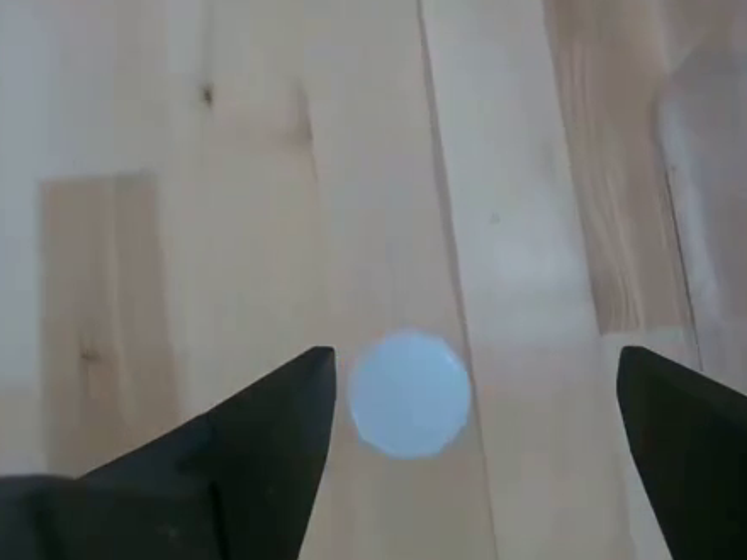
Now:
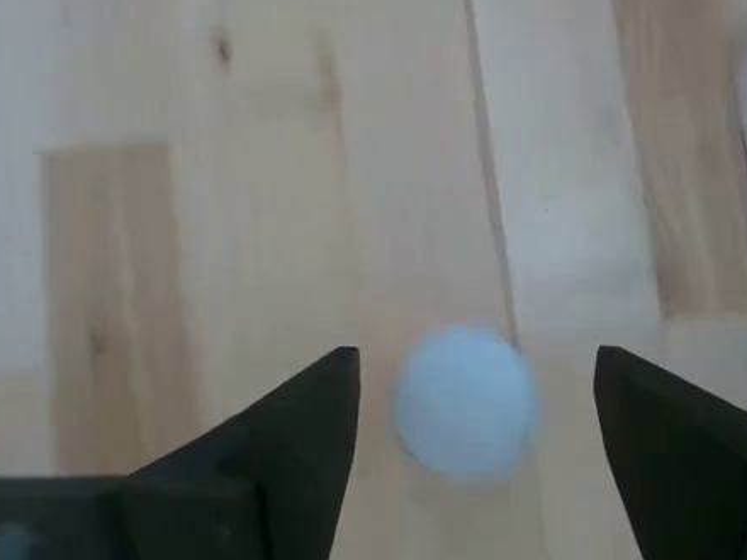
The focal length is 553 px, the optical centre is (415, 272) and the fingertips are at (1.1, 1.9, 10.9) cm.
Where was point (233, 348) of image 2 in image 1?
[213, 359]
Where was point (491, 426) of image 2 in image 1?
[432, 413]
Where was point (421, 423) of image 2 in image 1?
[373, 410]
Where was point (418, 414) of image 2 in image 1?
[370, 403]
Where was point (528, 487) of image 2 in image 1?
[477, 479]
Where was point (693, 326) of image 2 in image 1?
[624, 339]
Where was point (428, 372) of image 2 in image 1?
[381, 372]
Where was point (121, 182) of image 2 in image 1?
[111, 210]
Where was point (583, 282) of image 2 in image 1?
[527, 296]
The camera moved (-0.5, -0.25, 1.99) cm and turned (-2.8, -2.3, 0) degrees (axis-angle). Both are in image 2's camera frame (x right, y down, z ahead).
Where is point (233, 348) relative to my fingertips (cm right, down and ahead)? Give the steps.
Match in image 1: (213, 359)
Lens distortion: small
Corrected for the turn = (213, 359) rotated by (2.8, 2.3, 0) degrees = (239, 331)
Disparity in y = 331 − 348 = -17 px
Pixels from centre = 331 − 272 = 59 px
Depth = (focal length × move down − pixels from centre × move ahead) / disparity = (553 × (-0.25) − 59 × 1.99) / (-17) = (-138.25 − 117.41) / (-17) = -255.66 / (-17) = 15.0 cm
Right of the camera = (x − centre x) × depth / focal length = (233 − 415) × 15.0 / 553 = -4.9 cm
Down from the camera = (y − centre y) × depth / focal length = (348 − 272) × 15.0 / 553 = 2.1 cm
From the fingertips = (right, down, depth) − fingertips = (-4.9, 2.1, 15.0) − (1.1, 1.9, 10.9) = (-6.0, 0.2, 4.1) cm
Would the fingertips close on that exact spot? no
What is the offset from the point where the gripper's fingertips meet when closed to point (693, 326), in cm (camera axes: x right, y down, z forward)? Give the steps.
Match in image 1: (624, 339)
Lens distortion: small
Corrected for the turn = (624, 339) rotated by (2.8, 2.3, 0) degrees = (649, 313)
Disparity in x = 649 − 693 = -44 px
Pixels from centre = 649 − 415 = 234 px
Depth = (focal length × move right − pixels from centre × move ahead) / disparity = (553 × (-0.5) − 234 × 1.99) / (-44) = (-276.5 − 465.66) / (-44) = -742.16 / (-44) = 16.9 cm
Right of the camera = (x − centre x) × depth / focal length = (693 − 415) × 16.9 / 553 = 8.5 cm
Down from the camera = (y − centre y) × depth / focal length = (326 − 272) × 16.9 / 553 = 1.7 cm
From the fingertips = (right, down, depth) − fingertips = (8.5, 1.7, 16.9) − (1.1, 1.9, 10.9) = (7.4, -0.2, 6.0) cm
Would the fingertips close on that exact spot? no
